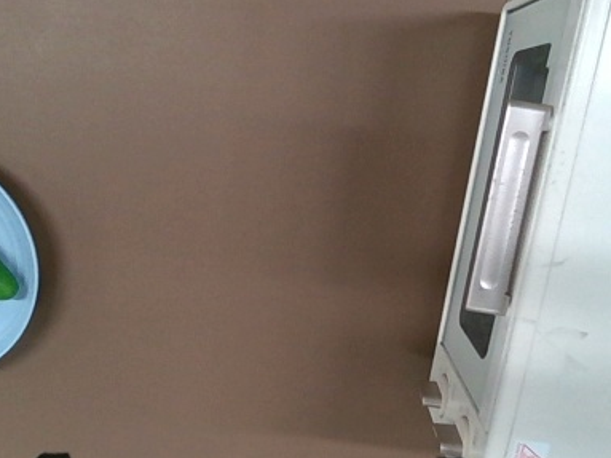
From where the picture was taken, the point at [372, 433] is about 61.8 centimetres away.
Looking through the camera, the point at [47, 335] is about 59.5 centimetres away.
Looking through the camera, the point at [192, 15] is about 53.7 centimetres away.
